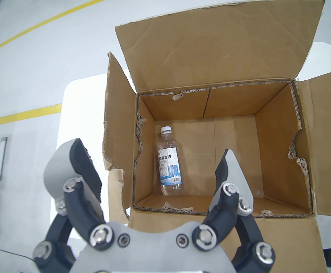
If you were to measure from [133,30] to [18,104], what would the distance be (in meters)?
2.010

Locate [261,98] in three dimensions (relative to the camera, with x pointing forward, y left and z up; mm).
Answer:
(322, -216, 85)

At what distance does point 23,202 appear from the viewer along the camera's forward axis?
1069 millimetres

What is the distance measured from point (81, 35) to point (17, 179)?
65.66 inches

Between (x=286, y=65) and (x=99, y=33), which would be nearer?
(x=286, y=65)

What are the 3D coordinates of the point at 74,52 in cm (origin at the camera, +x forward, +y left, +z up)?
(142.4, 99.8, 92.2)

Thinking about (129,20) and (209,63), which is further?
(129,20)

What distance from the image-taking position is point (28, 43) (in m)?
1.618

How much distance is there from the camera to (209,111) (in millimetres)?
382

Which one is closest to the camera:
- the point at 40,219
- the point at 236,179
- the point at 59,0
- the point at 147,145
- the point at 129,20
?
the point at 236,179

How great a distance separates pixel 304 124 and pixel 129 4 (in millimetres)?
2014

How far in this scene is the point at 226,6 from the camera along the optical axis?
0.613 feet

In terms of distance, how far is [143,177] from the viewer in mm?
309

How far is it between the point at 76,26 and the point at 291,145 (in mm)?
2241

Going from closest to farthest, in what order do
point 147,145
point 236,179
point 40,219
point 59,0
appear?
point 236,179 → point 147,145 → point 40,219 → point 59,0

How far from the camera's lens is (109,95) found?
18.3 centimetres

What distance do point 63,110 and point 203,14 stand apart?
57.3 cm

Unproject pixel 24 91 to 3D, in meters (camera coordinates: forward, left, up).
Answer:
(1.401, 1.622, 0.521)

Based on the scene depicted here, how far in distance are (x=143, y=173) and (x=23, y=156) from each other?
1616mm

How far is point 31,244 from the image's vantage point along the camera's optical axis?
3.173 feet

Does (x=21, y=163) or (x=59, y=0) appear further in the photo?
(x=59, y=0)

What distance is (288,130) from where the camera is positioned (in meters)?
0.273

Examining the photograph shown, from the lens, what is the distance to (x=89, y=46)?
1412 mm
